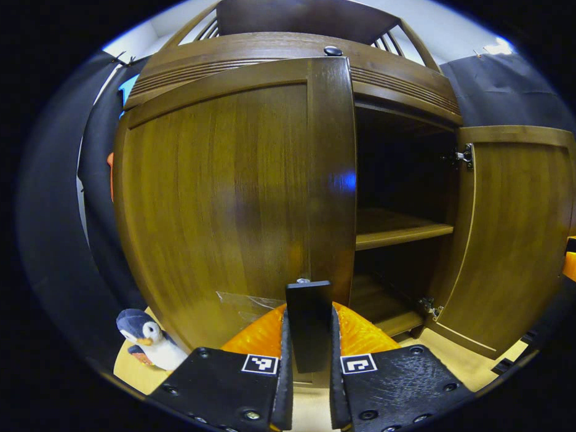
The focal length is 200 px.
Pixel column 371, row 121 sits 28cm from the camera.
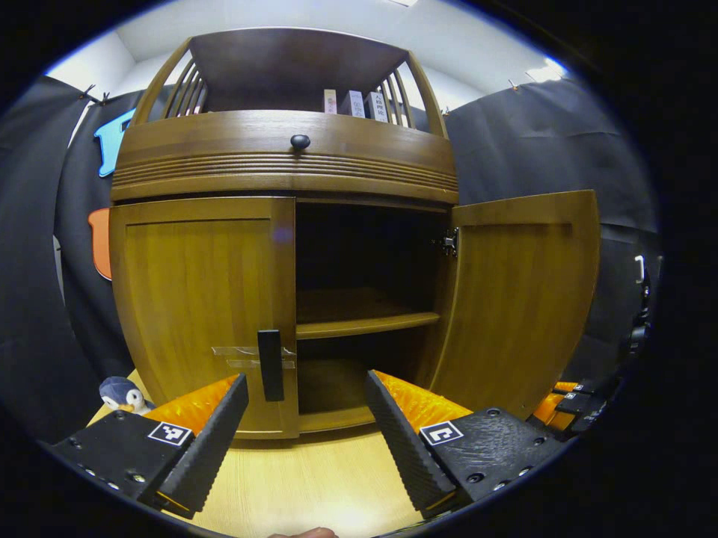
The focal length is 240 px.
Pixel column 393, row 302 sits 48cm from the camera.
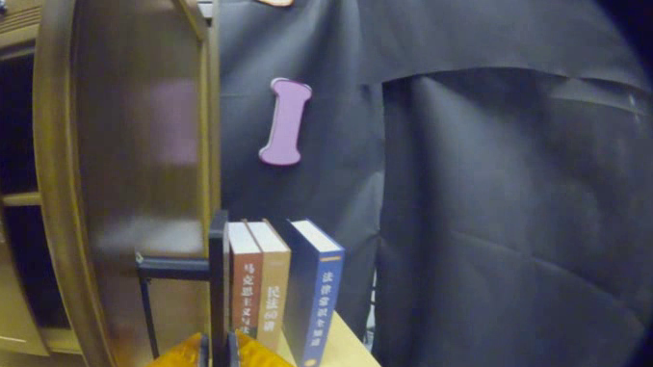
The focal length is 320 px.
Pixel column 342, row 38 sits 113cm from the camera.
